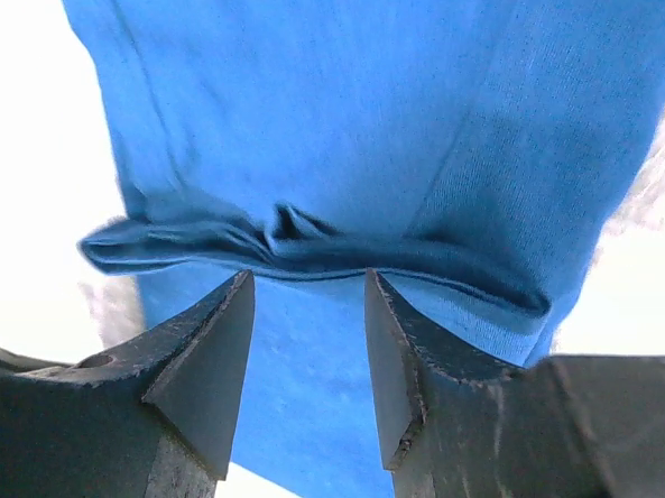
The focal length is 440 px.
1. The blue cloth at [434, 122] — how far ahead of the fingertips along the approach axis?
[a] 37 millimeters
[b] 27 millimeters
a
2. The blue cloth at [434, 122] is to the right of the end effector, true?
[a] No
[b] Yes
b
